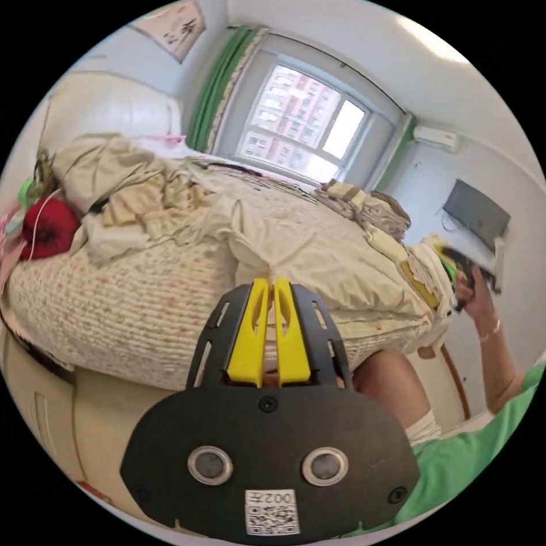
**Question:** how far away is the surface at [245, 381] from the camera in this shot
(in cm) A rough figure will do.
**Answer:** 6 centimeters.

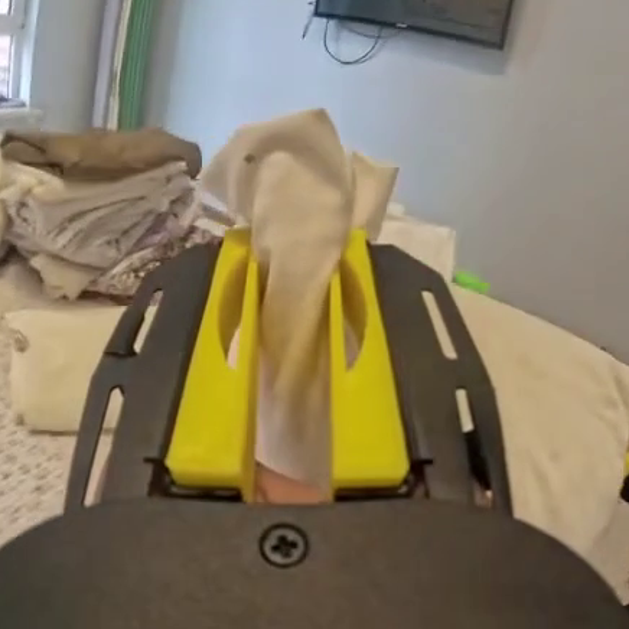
**Question:** how far away is the surface at [49, 22] from the camera in this shot
(in cm) A rough figure will do.
**Answer:** 171 centimeters.

